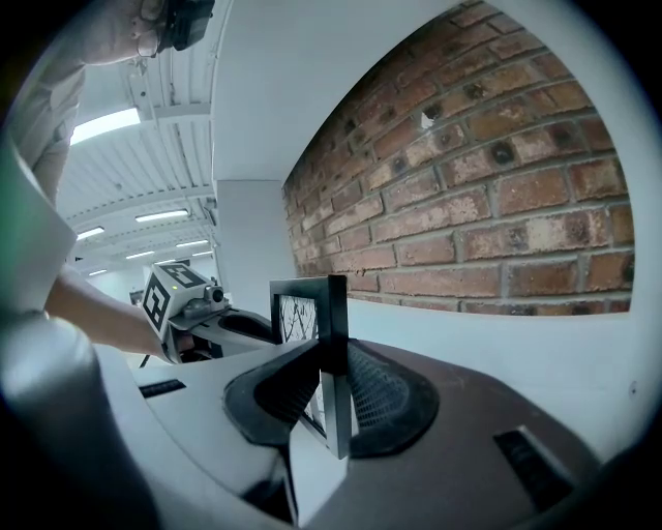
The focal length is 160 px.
### I need to know: is the surface at <303, 168> over 87 centimetres from the camera?
No

### What's the distance to the surface at <202, 188> from the camera position (centimetres)? Number only.
258.8

### Does the surface at <223, 134> lie farther from the camera than the surface at <319, 377>?
Yes

### What is the depth value of the surface at <416, 228> (centimetres)? Number only.
26.7

### Is the surface at <193, 245> further away from the camera than the surface at <400, 260>?
Yes

### What's the distance between the surface at <400, 260> and the surface at <416, 228> (centimetres)? Number only.
7.3

### Could you work out the distance between the surface at <223, 134> and the surface at <193, 245> (centimetres)? Number only.
594.1

